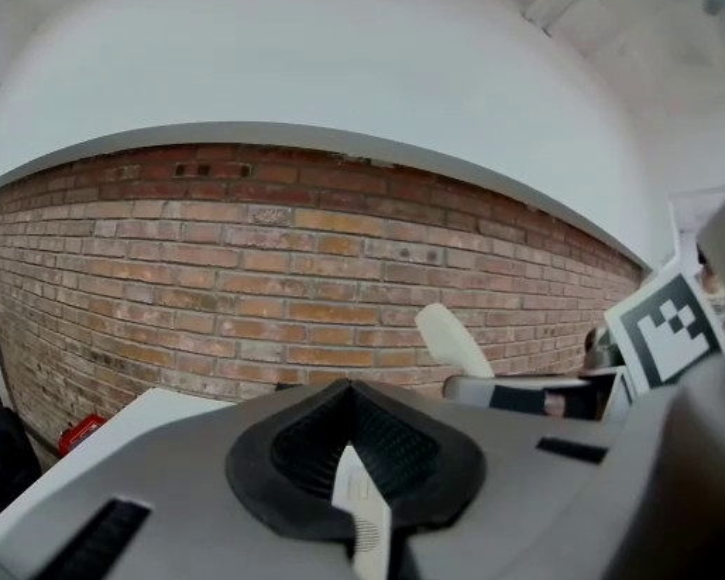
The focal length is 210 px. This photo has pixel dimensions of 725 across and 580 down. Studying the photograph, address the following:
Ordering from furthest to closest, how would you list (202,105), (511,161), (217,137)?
1. (511,161)
2. (217,137)
3. (202,105)

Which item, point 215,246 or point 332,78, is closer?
point 332,78

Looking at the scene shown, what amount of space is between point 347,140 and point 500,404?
1.709 ft

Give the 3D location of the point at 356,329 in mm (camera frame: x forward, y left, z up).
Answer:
(563, 16, -106)

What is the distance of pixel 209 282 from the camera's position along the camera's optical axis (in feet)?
1.541

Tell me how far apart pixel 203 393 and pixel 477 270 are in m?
0.898

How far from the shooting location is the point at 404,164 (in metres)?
0.501

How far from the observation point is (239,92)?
0.315 metres

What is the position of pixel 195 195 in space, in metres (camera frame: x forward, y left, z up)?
(0.439, 0.443, 0.248)

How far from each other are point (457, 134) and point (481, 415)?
0.591m

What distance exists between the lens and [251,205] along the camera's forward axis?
477 mm

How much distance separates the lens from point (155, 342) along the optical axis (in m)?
0.444

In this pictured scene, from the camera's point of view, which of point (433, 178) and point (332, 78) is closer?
point (332, 78)

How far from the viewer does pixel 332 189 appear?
0.518m

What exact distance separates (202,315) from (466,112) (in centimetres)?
88.1

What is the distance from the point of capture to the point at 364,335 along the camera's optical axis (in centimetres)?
57.0

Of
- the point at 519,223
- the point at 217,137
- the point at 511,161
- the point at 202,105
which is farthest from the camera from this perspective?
the point at 519,223

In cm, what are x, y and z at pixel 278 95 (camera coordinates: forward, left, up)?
(33.6, 17.7, 42.1)

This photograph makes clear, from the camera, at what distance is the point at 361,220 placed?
54.2 centimetres

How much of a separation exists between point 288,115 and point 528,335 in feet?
3.413

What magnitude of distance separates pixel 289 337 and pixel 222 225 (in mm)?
342

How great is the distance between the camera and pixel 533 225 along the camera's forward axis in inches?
27.11

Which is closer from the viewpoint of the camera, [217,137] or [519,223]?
[217,137]
